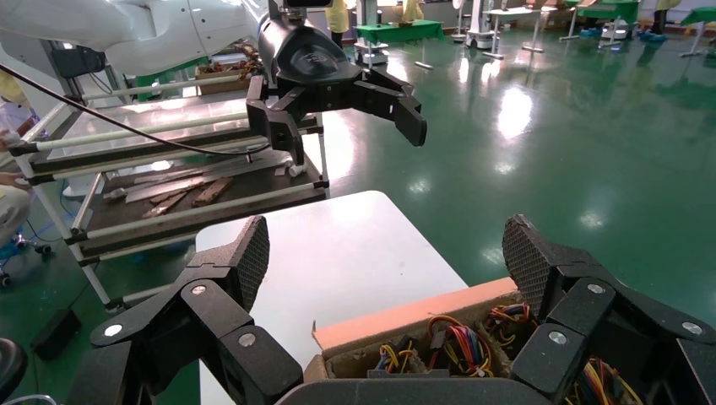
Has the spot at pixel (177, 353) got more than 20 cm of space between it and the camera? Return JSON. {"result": false}
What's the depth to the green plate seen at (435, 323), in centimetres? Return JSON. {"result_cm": null}
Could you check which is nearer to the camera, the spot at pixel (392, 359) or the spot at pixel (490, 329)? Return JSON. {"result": "spot at pixel (392, 359)"}
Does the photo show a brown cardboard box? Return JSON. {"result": true}
